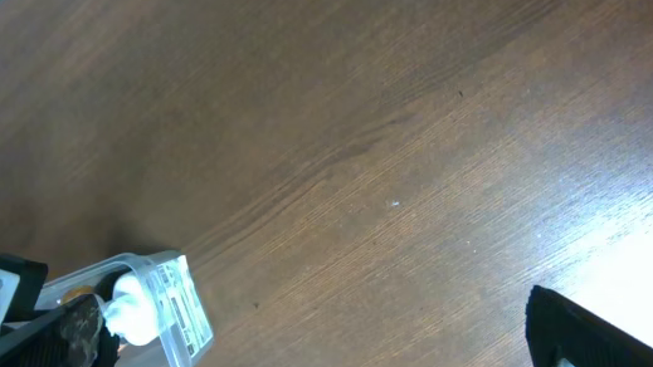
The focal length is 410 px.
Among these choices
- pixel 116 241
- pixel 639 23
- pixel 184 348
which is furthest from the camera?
pixel 116 241

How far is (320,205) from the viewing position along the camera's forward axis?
41.9 cm

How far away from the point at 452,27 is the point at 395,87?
79mm

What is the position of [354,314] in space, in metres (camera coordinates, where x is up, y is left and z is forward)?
(-0.131, -0.027, 0.417)

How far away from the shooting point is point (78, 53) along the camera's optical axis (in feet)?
1.480

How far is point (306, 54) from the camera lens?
1.375 ft

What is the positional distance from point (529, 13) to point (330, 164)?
0.780ft

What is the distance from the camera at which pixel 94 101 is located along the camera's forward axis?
17.67 inches

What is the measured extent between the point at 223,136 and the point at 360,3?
0.198m

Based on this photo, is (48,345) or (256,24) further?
(256,24)

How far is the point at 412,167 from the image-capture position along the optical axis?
1.339 feet

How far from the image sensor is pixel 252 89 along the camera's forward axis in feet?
1.399

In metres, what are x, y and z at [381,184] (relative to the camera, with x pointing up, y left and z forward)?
(0.000, -0.054, 0.412)

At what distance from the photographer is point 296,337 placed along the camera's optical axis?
1.391 feet

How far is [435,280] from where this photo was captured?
407 mm

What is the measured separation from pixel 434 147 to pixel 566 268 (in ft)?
0.533

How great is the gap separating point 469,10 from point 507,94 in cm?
9.0

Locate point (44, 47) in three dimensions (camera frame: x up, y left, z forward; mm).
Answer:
(163, 337, 457)

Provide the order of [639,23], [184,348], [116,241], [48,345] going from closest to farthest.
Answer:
[48,345], [184,348], [639,23], [116,241]

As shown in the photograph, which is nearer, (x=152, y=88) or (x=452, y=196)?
(x=452, y=196)

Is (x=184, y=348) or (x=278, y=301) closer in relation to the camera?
(x=184, y=348)

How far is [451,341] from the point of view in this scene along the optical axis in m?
0.406

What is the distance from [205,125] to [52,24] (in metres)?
0.234
